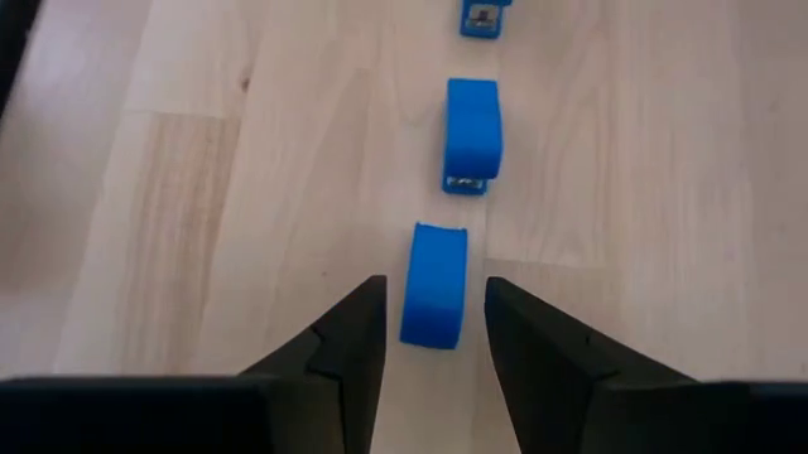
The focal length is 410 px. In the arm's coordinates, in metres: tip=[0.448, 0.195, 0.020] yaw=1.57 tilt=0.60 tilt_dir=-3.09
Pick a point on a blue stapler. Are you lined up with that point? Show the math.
Blue stapler: at (472, 153)
Where the gripper would land, going straight down: (438, 298)
Gap right in the image ≈ 0.011 m
Gap up in the image ≈ 0.044 m
Image right, in the arm's axes = (cos(yaw), sin(yaw)) = (cos(1.57), sin(1.57)) = (0.001, 1.000)
Image up, in the arm's axes = (-sin(yaw), cos(yaw)) = (-1.000, 0.001)
Move = gap right · image right + gap up · image up = 0.011 · (0.001, 1.000) + 0.044 · (-1.000, 0.001) = (-0.044, 0.011) m
Goal = tip + move = (0.448, 0.195) + (-0.044, 0.011) = (0.404, 0.206) m
Distance to move = √((-0.044)² + 0.011²) = 0.045 m
Lined up (within 0.02 m)? 0.045 ≥ 0.02, so no
